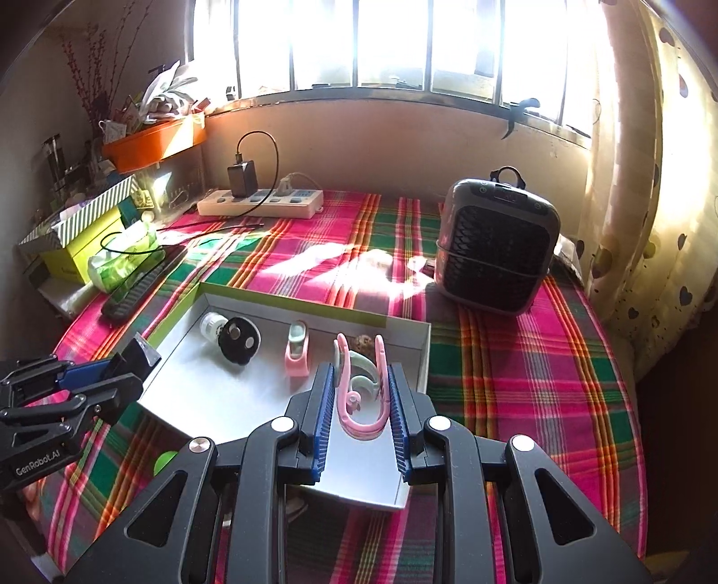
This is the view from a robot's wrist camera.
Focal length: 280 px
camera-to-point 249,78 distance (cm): 44.8
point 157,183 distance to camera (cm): 44.7
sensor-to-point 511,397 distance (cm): 20.7
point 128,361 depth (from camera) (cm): 13.1
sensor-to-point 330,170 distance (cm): 54.3
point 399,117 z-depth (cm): 44.3
